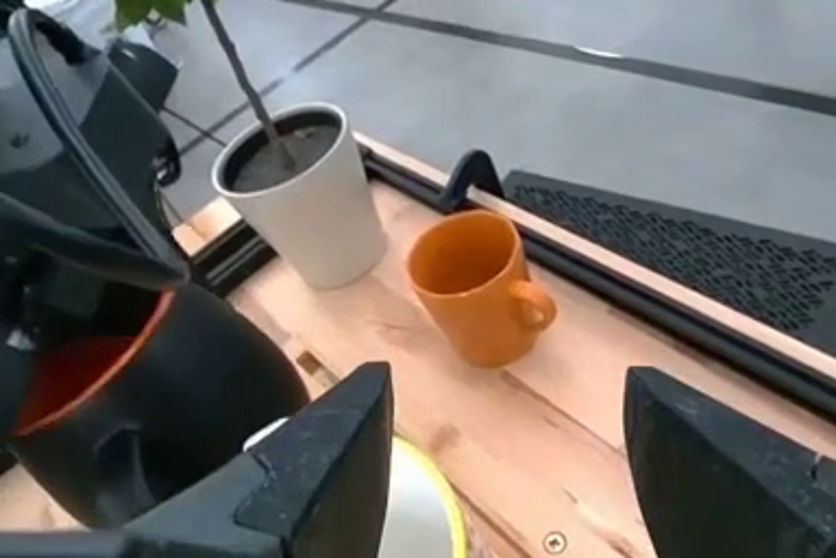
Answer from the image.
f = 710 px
Answer farther or closer: relative to the camera, which way must the orange mug @ column 490, row 310 move to reach the dark mug @ column 142, row 413?
closer

Would a finger opening of 7.5 in be too small for the orange mug @ column 490, row 310? Reply YES or NO.
NO

In the photo, is the dark mug @ column 142, row 413 right or left of the handle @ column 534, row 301?
left

